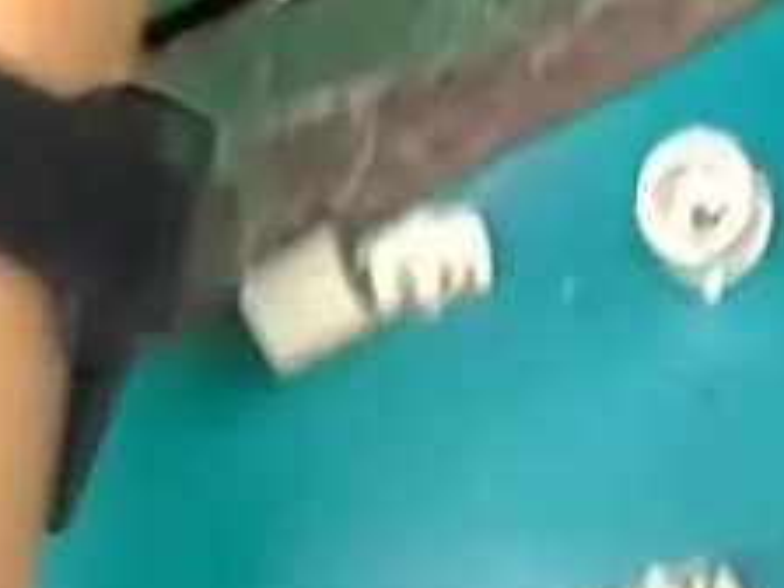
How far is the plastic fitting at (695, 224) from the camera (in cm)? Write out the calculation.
Opposite edges: (652, 148), (753, 268)
True span ~ 2.8 cm
Span in the image = sqrt((753 - 652)**2 + (268 - 148)**2) = 157 px
Focal length ~ 2020 px
Distance = focal length * true span / span in the image = 2020 * 2.8 / 157 = 36.0 cm
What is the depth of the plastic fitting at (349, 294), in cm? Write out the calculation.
Opposite edges: (246, 328), (488, 226)
True span ~ 4.8 cm
Span in the image = sqrt((488 - 246)**2 + (328 - 226)**2) = 263 px
Distance = focal length * true span / span in the image = 2020 * 4.8 / 263 = 36.9 cm
